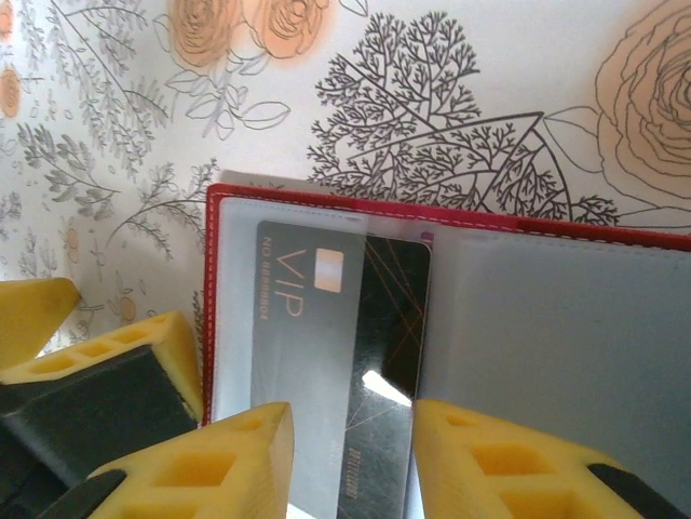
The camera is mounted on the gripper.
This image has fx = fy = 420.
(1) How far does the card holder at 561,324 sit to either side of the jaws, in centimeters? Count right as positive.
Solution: +4.5
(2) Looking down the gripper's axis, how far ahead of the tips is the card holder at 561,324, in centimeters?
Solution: 0.6
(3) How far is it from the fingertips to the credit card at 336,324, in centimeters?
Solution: 3.2
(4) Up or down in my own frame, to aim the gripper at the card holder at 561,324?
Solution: up
